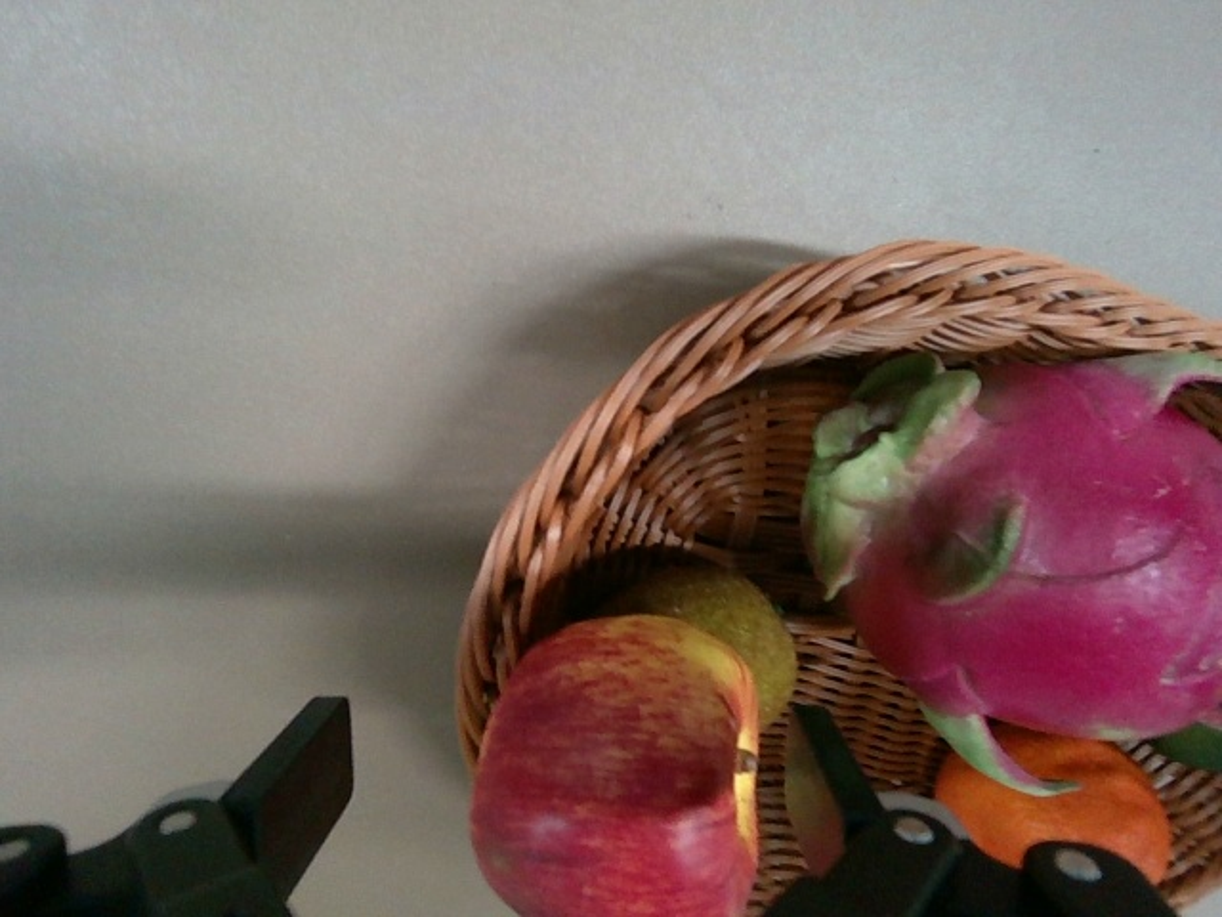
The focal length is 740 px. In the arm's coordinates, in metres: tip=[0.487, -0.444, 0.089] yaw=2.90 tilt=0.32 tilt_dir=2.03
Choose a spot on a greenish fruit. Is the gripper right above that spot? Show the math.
Greenish fruit: at (736, 612)
Where the gripper would land: (570, 746)
Gap right in the image ≈ 0.054 m
Gap up in the image ≈ 0.004 m
Image right, in the arm's axes = (cos(yaw), sin(yaw)) = (cos(2.90), sin(2.90)) = (-0.971, 0.239)
Image up, in the arm's axes = (-sin(yaw), cos(yaw)) = (-0.239, -0.971)
Move = gap right · image right + gap up · image up = 0.054 · (-0.971, 0.239) + 0.004 · (-0.239, -0.971) = (-0.053, 0.009) m
New position = tip + move = (0.487, -0.444) + (-0.053, 0.009) = (0.434, -0.435) m
Length of the move = √((-0.053)² + 0.009²) = 0.054 m
Lined up (within 0.02 m)? 0.054 ≥ 0.02, so no
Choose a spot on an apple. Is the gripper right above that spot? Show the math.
Apple: at (611, 786)
Where the gripper would land: (570, 746)
Gap right in the image ≈ 0.004 m
Gap up in the image ≈ 0.007 m (as if seen from straight overhead; perspective puts the point's pixel below the landing spot)
Image right, in the arm's axes = (cos(yaw), sin(yaw)) = (cos(2.90), sin(2.90)) = (-0.971, 0.239)
Image up, in the arm's axes = (-sin(yaw), cos(yaw)) = (-0.239, -0.971)
Move = gap right · image right + gap up · image up = 0.004 · (-0.971, 0.239) + 0.007 · (-0.239, -0.971) = (-0.006, -0.006) m
New position = tip + move = (0.487, -0.444) + (-0.006, -0.006) = (0.481, -0.450) m
Length of the move = √((-0.006)² + (-0.006)²) = 0.008 m
Lined up (within 0.02 m)? 0.008 < 0.02, so yes
